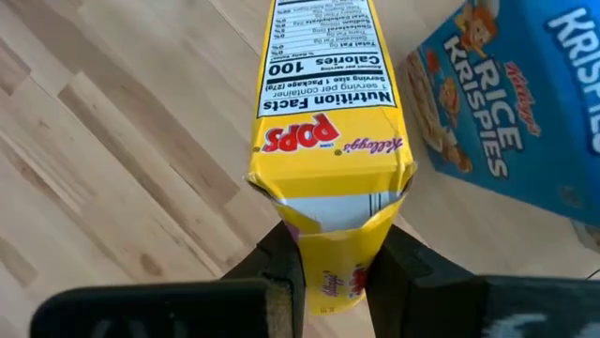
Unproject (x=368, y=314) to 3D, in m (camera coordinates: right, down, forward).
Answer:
(0.075, 0.176, 0.364)

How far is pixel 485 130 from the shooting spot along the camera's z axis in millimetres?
112

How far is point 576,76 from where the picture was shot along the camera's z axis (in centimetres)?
7.1

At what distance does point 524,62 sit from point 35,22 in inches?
18.77

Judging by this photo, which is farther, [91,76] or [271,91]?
[91,76]

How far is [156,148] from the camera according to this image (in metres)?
0.356

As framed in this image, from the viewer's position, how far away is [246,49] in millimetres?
336

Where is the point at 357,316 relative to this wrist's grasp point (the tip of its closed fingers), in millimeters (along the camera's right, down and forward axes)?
(51, 161, 256)

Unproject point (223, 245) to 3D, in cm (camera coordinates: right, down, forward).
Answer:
(-10.0, 9.3, 36.5)

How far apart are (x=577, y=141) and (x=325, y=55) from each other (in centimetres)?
6.8

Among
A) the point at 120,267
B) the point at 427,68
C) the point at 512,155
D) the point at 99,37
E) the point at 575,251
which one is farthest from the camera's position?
the point at 120,267

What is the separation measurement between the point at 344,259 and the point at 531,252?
0.184 meters

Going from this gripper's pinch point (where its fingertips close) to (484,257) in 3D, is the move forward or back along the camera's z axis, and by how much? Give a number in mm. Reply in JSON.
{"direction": "forward", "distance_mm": 90}

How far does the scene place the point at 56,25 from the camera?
345mm

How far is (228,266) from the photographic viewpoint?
14.48 inches

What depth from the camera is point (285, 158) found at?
69mm

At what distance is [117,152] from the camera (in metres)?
0.359

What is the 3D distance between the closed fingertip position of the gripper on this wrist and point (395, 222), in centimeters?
10.5

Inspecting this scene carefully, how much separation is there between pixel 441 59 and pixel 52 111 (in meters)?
0.428

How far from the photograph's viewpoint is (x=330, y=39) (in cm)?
8.9

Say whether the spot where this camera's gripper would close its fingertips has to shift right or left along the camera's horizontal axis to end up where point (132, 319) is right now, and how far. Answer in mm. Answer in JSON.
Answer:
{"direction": "left", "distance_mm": 31}

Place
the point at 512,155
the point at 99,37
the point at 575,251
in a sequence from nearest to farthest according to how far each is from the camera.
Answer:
the point at 512,155 < the point at 575,251 < the point at 99,37

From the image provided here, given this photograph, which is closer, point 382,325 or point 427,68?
point 382,325

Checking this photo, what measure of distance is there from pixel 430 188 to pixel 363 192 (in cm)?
14.6

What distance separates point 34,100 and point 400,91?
42.0 centimetres

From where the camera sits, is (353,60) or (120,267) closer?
(353,60)

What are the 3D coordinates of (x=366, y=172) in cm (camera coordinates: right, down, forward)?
(1.3, 0.1, 6.6)
